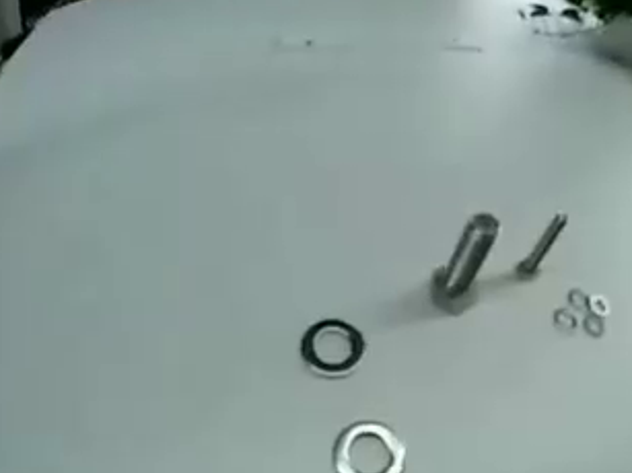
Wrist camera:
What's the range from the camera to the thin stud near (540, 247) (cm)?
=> 26.1
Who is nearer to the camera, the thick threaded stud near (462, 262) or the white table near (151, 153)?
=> thick threaded stud
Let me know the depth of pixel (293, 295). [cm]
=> 26.5
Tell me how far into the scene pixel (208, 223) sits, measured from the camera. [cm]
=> 30.7
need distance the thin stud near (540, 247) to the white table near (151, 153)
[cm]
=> 32.2
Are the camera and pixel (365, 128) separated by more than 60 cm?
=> No.
